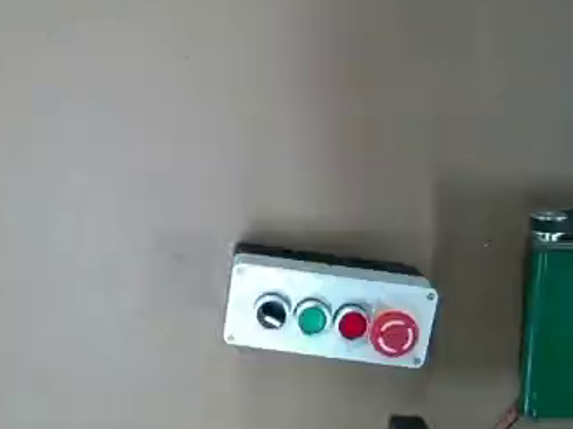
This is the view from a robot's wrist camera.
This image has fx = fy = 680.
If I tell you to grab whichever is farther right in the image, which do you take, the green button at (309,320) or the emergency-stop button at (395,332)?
the emergency-stop button
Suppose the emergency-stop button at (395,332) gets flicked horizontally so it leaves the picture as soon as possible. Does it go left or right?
right
